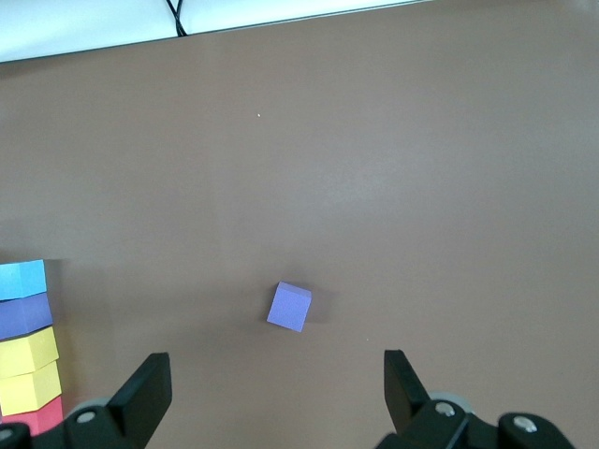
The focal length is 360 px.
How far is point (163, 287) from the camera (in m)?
0.659
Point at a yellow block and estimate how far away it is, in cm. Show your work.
Pixel: (23, 354)
Edges: (21, 338), (32, 371)
Apparent span = √((32 − 21)² + (371 − 338)²) = 35 px
Physical span ≈ 5.9 cm
Distance = focal length × physical span / apparent span = 360 × 5.9 / 35 = 60.7 cm
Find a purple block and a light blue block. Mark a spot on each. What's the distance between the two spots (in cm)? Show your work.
Purple block: pixel (290, 308), depth ≈ 59.9 cm
Light blue block: pixel (23, 278), depth ≈ 61.4 cm
Gap across the image ≈ 46.0 cm
Depth gap = 61.4 − 59.9 = 1.5 cm
Total distance = √(gap across the image² + depth gap²) = √(46.0² + 1.5²) = 46.0 cm
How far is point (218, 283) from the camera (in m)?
0.657
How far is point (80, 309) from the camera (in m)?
0.663
